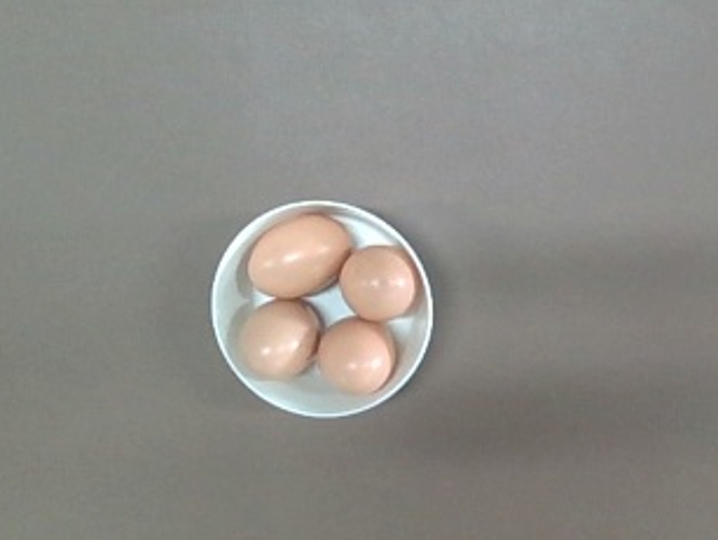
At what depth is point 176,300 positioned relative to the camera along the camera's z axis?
553mm

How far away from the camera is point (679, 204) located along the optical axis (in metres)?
0.498

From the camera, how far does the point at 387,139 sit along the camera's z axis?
20.38 inches

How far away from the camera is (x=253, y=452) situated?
0.562m

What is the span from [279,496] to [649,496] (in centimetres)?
22.6

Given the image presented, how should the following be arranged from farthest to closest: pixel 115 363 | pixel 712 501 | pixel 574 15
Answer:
pixel 115 363 → pixel 712 501 → pixel 574 15

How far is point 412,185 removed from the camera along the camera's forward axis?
52.0 cm

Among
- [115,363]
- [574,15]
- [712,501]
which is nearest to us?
[574,15]

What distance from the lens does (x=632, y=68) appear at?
1.606ft

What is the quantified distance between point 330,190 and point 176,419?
169 millimetres

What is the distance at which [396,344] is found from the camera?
505mm

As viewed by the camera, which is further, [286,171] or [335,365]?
[286,171]

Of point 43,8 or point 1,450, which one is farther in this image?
point 1,450

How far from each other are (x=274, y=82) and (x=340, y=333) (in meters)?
0.145

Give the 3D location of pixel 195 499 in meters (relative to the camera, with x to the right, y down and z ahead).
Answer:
(-0.098, 0.141, 0.573)

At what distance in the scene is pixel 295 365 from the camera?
19.75 inches

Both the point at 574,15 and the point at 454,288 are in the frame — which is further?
the point at 454,288

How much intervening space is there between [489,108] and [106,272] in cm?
24.3

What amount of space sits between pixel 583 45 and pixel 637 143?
2.45 inches

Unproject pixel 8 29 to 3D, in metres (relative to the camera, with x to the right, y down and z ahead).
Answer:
(-0.192, -0.133, 0.540)

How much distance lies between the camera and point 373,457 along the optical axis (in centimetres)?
55.1

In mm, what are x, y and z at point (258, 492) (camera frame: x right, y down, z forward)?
(-60, 136, 566)

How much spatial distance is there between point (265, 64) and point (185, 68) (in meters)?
0.045
